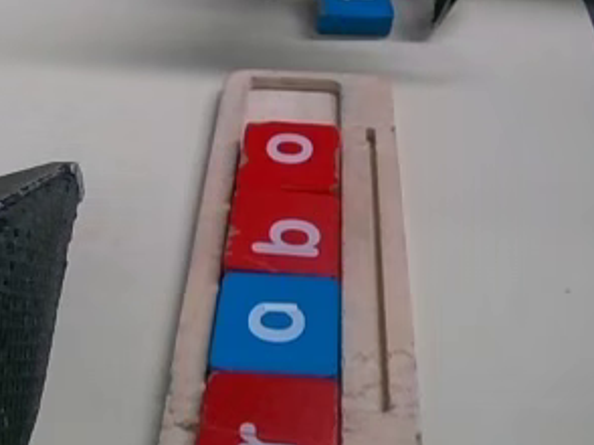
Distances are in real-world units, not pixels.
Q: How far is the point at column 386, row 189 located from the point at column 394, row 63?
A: ~8.2 cm
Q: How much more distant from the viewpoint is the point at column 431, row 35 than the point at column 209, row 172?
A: ~7.7 cm
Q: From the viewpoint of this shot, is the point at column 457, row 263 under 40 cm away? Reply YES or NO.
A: YES
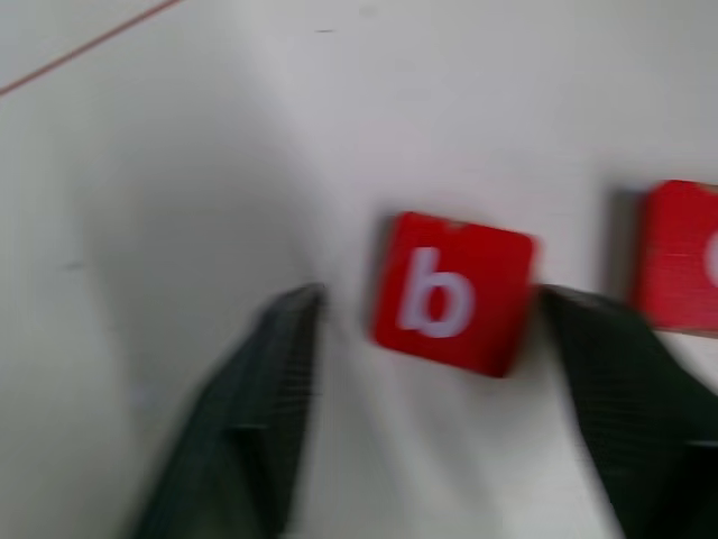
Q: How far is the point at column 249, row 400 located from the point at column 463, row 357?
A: ~5.0 cm
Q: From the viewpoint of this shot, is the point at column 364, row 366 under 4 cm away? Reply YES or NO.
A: NO
